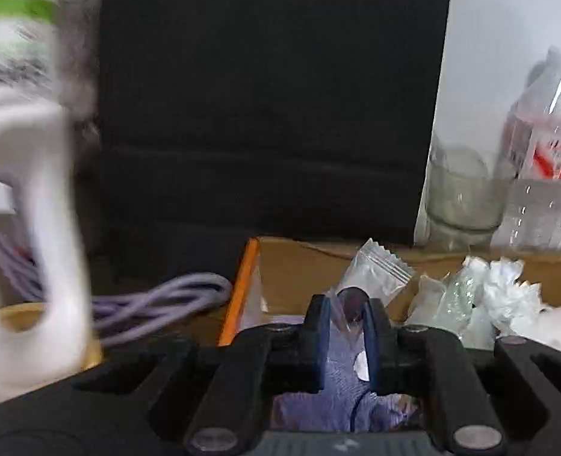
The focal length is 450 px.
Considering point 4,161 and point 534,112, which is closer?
point 4,161

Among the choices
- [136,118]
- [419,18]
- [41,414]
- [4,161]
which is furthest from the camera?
[136,118]

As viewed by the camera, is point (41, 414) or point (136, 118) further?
point (136, 118)

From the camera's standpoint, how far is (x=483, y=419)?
2.47 inches

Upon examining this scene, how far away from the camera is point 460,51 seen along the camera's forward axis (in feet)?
1.213

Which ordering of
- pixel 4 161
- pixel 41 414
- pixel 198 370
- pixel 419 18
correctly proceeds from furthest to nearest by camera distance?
pixel 419 18
pixel 4 161
pixel 198 370
pixel 41 414

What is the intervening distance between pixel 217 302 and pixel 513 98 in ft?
1.097

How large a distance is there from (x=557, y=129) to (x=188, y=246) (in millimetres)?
340

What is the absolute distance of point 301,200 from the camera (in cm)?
33.6

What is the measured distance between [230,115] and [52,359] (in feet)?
0.661

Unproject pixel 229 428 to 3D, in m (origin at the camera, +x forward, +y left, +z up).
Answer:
(0.066, 0.009, -0.031)

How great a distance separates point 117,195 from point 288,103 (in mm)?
158

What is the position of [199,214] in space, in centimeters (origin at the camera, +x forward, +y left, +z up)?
(35.3, 6.4, 1.0)

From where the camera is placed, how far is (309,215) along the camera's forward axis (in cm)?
34.1

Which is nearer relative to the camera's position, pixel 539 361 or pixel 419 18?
pixel 539 361

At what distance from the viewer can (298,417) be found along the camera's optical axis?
261 millimetres

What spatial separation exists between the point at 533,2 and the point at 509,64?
0.223 feet

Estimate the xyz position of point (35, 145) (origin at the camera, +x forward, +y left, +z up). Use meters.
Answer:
(0.188, 0.117, 0.036)

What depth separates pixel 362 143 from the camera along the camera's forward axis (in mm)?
307

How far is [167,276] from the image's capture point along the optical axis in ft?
1.249

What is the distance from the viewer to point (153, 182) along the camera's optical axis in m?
0.344

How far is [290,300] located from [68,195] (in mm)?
190

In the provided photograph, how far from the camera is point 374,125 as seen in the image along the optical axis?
300 mm
